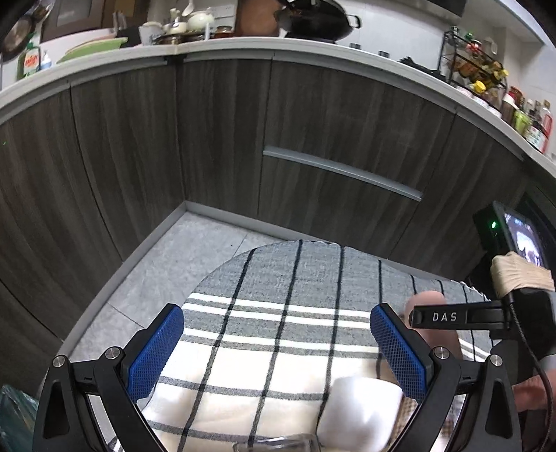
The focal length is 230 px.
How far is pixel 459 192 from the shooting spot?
2.007 feet

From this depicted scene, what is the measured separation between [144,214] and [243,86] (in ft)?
1.991

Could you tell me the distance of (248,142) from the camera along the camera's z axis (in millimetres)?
777

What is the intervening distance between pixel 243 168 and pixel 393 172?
55.0 centimetres

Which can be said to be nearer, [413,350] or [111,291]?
[413,350]

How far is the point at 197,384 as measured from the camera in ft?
0.564

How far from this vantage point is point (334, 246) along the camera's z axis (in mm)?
348

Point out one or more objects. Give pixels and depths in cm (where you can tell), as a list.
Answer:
- cluttered counter (168, 50)
- checked cloth (264, 286): 27.8 cm
- white cup (360, 411): 12.1 cm
- grey tiled floor (176, 256): 89.9 cm
- wok (316, 17)

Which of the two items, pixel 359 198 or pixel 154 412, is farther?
pixel 359 198

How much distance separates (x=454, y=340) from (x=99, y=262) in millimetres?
911

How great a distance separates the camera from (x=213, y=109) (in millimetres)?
729

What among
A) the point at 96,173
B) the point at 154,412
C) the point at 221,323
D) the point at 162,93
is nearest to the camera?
the point at 154,412

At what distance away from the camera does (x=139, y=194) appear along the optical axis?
2.387 ft

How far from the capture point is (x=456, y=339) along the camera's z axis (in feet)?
0.538

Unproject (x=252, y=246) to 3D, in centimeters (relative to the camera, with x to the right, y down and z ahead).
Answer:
(-11.3, 8.9, 99.3)

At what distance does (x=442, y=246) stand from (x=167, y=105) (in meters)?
1.228

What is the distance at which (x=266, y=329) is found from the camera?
232 mm

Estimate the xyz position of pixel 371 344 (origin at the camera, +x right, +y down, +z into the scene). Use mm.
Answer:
(112, 140, 226)
